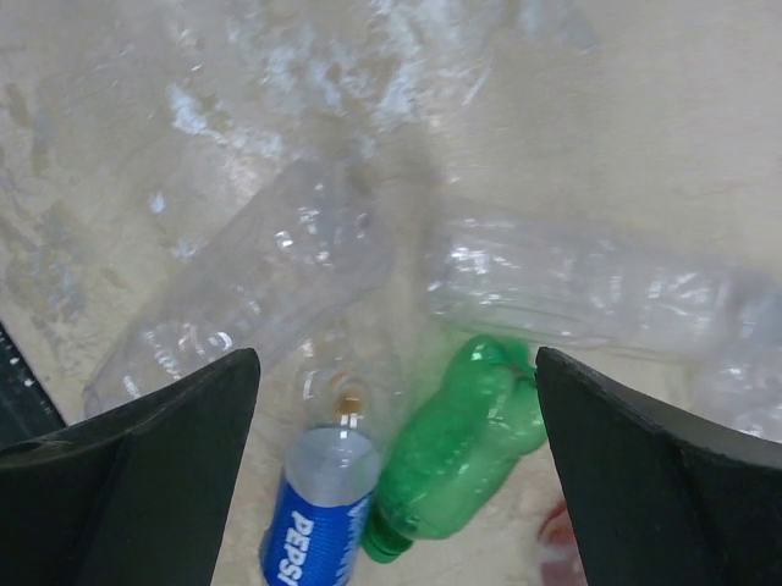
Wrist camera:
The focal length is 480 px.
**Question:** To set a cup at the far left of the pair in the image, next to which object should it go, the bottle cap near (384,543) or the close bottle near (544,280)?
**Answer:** The bottle cap

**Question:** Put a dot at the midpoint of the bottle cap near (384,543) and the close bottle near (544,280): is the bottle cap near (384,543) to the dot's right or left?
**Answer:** Left

